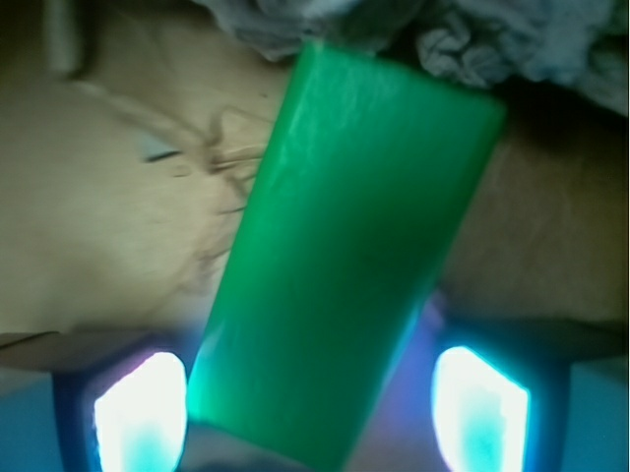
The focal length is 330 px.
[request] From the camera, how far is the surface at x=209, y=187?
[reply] about 8.5 cm
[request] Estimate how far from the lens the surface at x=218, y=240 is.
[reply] about 8.7 cm
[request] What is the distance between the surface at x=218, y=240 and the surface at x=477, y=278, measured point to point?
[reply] about 7.1 cm
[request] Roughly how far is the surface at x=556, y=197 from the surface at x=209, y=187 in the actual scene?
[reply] about 9.4 cm
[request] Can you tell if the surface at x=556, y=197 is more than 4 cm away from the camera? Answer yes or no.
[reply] yes
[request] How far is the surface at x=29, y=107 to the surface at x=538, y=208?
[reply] about 14.1 cm
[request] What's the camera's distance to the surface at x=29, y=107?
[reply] about 8.1 cm
